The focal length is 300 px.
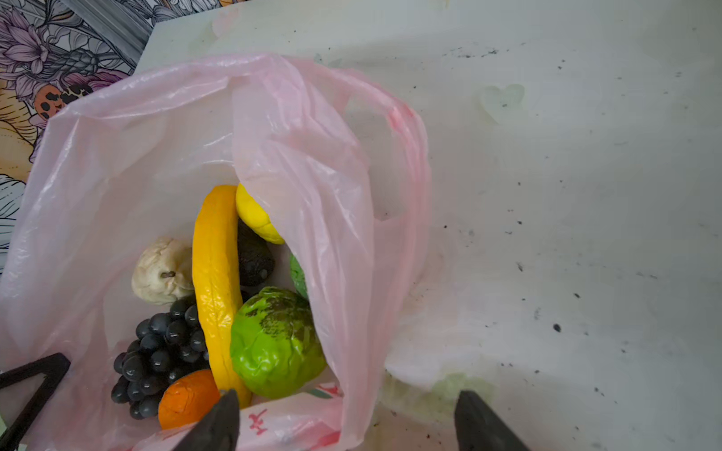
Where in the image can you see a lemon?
(254, 217)

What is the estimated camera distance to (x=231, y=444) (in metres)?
0.081

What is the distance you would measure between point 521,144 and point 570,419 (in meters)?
0.178

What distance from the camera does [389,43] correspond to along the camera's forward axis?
32.4 centimetres

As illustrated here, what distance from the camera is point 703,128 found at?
0.673 ft

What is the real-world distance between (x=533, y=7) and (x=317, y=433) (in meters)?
0.347

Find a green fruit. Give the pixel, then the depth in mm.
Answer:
[275,343], 187 mm

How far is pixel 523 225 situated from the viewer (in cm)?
22.3

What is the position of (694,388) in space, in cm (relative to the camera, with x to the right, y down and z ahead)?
(18.1, 8.2, 16.8)

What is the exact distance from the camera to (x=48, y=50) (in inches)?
18.47

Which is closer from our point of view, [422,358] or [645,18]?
[422,358]

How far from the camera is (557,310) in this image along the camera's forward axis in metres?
0.200

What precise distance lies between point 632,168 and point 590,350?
0.117 meters

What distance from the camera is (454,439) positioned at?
197 millimetres

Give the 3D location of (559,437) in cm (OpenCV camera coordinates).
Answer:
(11.8, 11.8, 18.0)

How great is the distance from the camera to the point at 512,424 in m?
0.189

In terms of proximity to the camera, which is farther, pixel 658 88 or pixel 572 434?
pixel 658 88

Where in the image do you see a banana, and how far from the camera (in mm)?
(215, 277), 215 mm

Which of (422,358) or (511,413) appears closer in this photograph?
(511,413)

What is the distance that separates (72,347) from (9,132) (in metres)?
0.396
